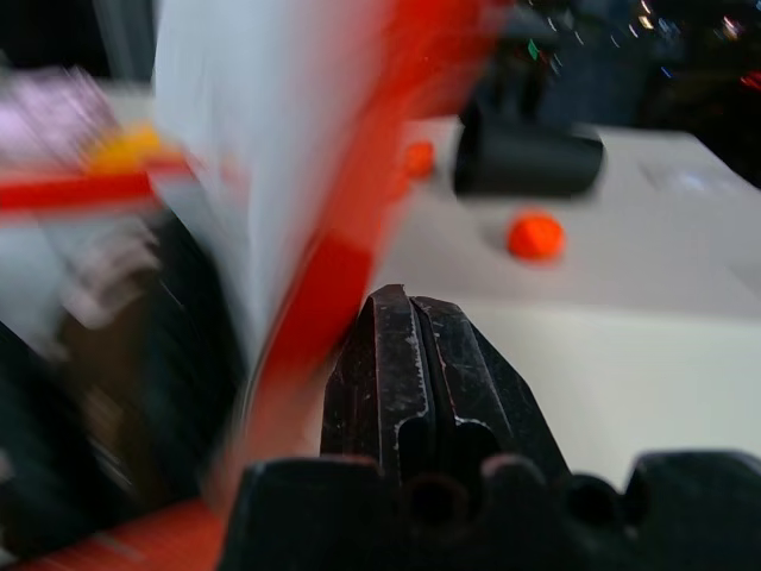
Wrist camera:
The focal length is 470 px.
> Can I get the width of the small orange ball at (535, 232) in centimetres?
roughly 4.3 centimetres
